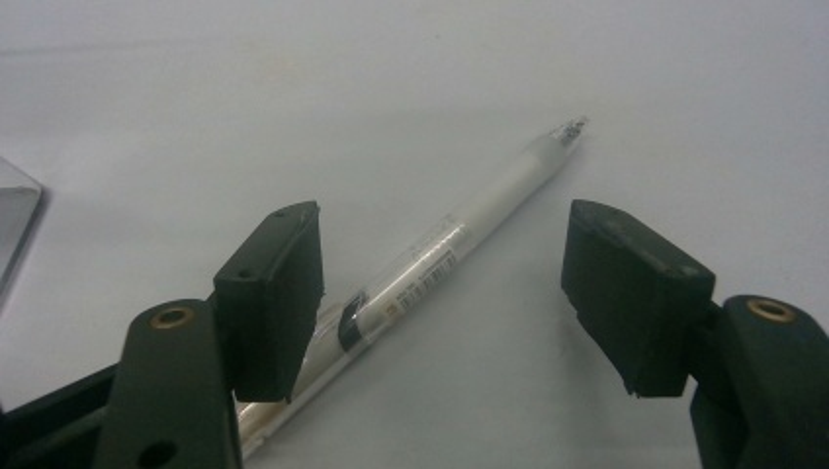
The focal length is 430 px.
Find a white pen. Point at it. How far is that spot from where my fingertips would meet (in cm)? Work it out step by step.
Where the fingertips would meet: at (447, 259), depth ≈ 11.2 cm
White pen: at (352, 325), depth ≈ 10.3 cm
Ahead = object depth − fingertip depth = 10.3 − 11.2 = -0.9 cm
Right of the fingertips ≈ -2.4 cm
Down from the fingertips ≈ 1.6 cm
Total distance = √(ahead² + right² + down²) = √((-0.9)² + (-2.4)² + 1.6²) = 3.0 cm
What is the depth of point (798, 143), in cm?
13.0
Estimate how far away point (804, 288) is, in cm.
10.9
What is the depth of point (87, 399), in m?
0.060
